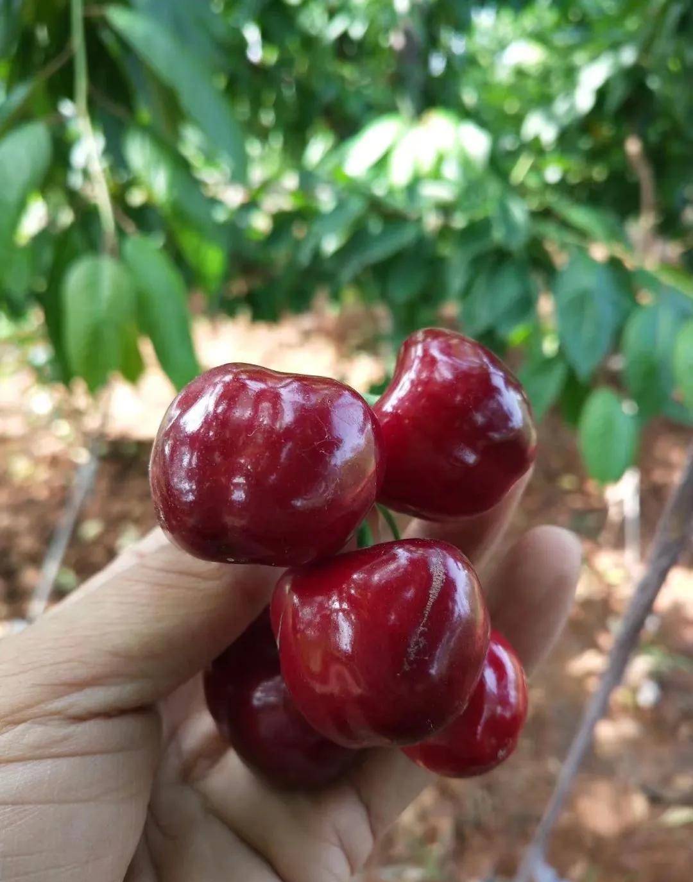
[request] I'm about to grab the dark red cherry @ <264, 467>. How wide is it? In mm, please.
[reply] 29 mm
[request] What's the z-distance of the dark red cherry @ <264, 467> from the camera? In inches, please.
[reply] 4.9 in
